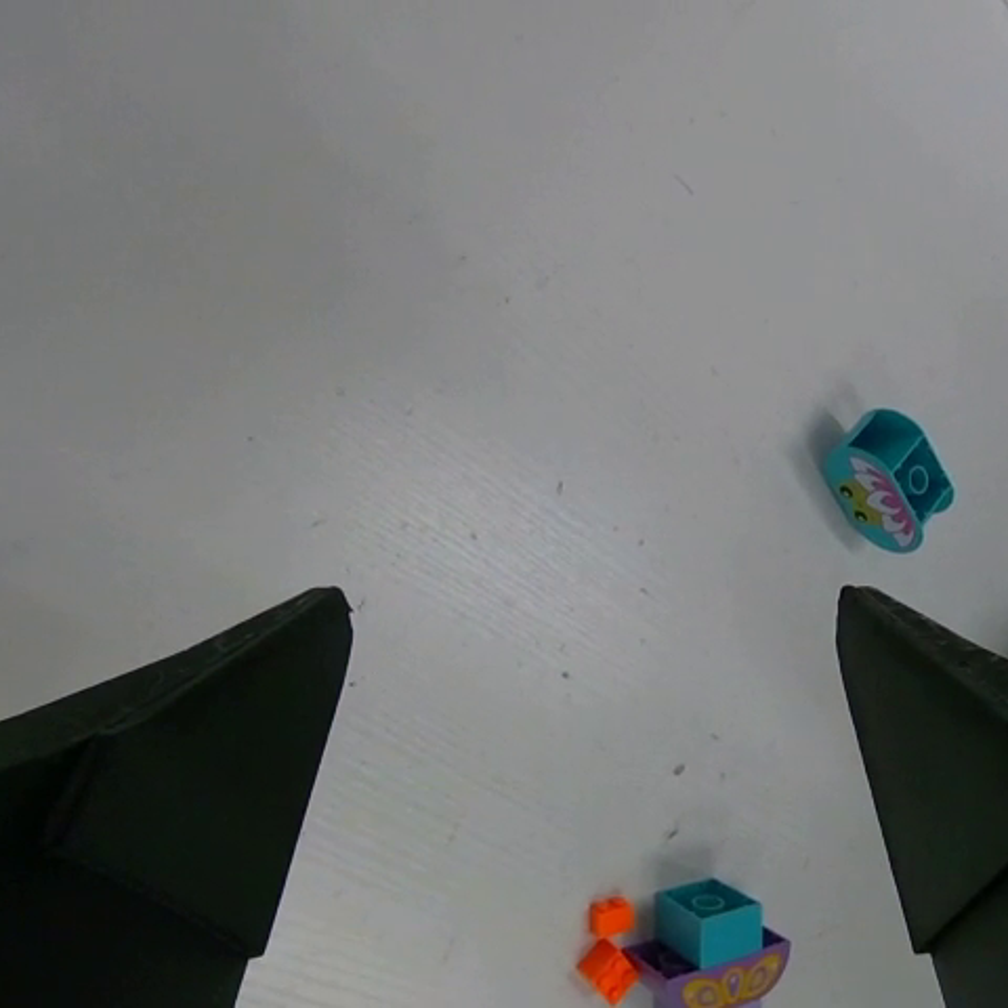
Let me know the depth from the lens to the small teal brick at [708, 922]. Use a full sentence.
The range from the camera to the small teal brick at [708, 922] is 31.7 cm.

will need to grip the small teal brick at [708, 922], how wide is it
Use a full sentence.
A grasp on the small teal brick at [708, 922] requires a jaw opening of about 4.3 cm.

